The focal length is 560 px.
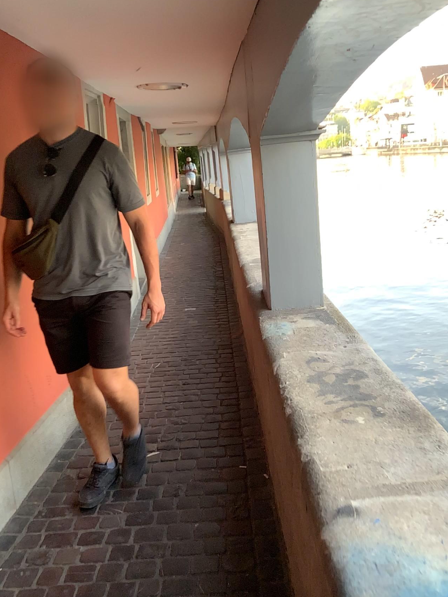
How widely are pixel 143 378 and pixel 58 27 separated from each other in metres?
2.12

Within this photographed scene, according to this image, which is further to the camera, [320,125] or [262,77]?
[320,125]

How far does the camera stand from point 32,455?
254 centimetres

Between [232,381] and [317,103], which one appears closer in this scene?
[317,103]

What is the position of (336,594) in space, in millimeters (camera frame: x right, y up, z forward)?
(208, -549, 1046)

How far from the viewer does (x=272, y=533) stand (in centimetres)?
211

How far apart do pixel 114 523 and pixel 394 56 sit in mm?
1933

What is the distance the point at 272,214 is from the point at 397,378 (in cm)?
111

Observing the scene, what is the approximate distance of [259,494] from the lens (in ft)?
7.75

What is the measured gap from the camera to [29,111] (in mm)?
2369

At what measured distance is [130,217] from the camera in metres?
2.26

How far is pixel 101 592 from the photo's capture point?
1899 millimetres

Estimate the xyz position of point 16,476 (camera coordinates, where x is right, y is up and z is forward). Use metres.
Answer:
(-0.87, -0.75, 2.39)

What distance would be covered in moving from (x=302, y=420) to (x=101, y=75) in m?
2.86

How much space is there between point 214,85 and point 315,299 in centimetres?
206

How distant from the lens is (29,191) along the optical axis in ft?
7.02

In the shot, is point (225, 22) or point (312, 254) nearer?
point (225, 22)

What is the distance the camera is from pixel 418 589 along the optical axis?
100 cm

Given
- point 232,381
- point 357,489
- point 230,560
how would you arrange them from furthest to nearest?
point 232,381, point 230,560, point 357,489

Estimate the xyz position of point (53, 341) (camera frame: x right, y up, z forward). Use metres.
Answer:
(-0.68, -0.17, 2.26)

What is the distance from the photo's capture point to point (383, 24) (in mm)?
1232

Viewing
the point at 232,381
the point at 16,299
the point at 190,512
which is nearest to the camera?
the point at 190,512

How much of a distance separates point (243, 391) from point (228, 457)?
0.71 metres
